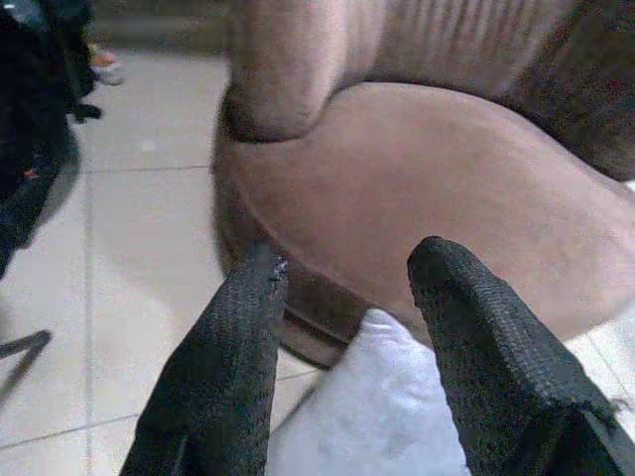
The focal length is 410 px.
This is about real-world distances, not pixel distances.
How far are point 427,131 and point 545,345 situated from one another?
67.4 centimetres

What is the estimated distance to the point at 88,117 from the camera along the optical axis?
1.055m

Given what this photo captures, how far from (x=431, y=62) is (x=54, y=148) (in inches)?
31.84

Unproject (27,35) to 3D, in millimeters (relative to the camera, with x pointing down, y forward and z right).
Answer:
(-462, 872, -654)

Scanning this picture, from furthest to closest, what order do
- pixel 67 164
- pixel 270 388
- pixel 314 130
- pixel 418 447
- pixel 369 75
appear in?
pixel 67 164 → pixel 369 75 → pixel 314 130 → pixel 418 447 → pixel 270 388

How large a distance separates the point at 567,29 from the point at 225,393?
0.952 metres

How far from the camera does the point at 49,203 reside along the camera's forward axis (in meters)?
0.901

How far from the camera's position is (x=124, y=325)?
79.7 cm

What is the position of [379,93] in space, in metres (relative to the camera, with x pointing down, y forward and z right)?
(-0.282, 0.752, 0.108)

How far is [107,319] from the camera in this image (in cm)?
79.8

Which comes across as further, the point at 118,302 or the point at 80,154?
the point at 80,154

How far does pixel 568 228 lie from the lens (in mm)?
625

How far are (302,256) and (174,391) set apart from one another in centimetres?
47.8

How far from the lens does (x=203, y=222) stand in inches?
37.57

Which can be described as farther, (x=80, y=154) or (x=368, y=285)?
(x=80, y=154)

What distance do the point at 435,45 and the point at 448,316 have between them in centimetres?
80.3

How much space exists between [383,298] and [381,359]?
0.078 m

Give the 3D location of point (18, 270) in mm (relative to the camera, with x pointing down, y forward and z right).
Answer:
(55, 811, -623)

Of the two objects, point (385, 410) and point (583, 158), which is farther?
point (583, 158)

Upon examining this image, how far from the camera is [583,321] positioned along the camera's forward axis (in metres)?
0.603

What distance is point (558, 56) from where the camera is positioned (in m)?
0.782

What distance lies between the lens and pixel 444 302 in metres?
0.083

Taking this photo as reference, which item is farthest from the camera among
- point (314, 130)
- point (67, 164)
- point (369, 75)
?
point (67, 164)
